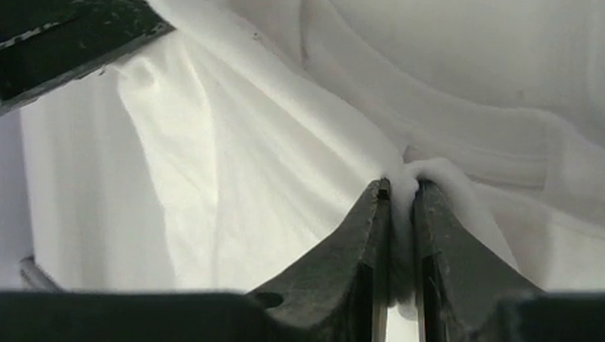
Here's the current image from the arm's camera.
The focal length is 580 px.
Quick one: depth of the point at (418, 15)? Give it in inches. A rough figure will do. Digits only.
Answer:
9
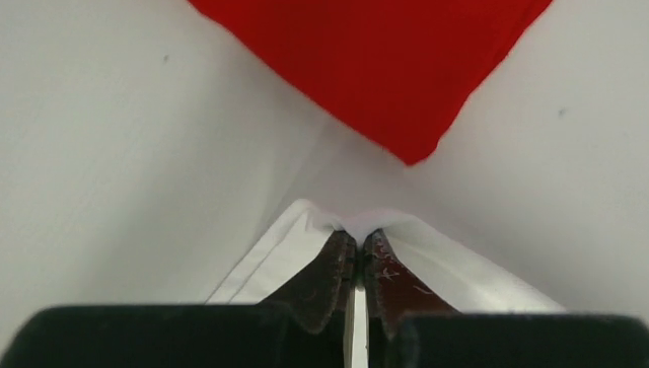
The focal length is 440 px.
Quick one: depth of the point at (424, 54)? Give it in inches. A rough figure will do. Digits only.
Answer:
9
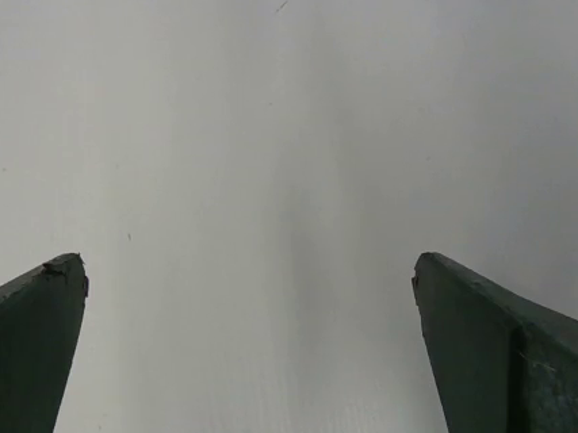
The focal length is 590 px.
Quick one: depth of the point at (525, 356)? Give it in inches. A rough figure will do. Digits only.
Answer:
4
